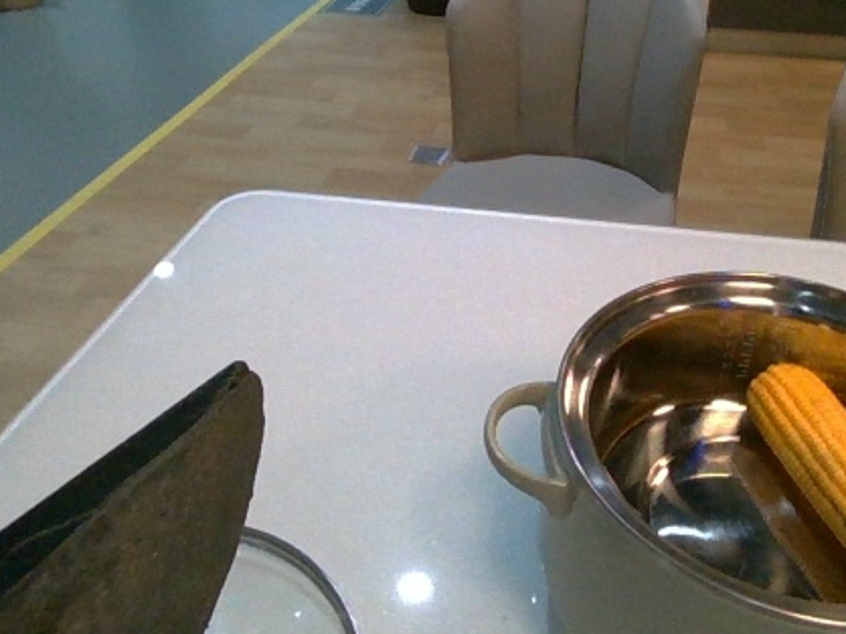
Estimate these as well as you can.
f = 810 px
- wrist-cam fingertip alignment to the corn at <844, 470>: 16.6cm right / 25.9cm down
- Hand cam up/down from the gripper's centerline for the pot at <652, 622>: down
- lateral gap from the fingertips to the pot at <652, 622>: 4.9cm right
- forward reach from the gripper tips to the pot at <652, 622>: 14.0cm
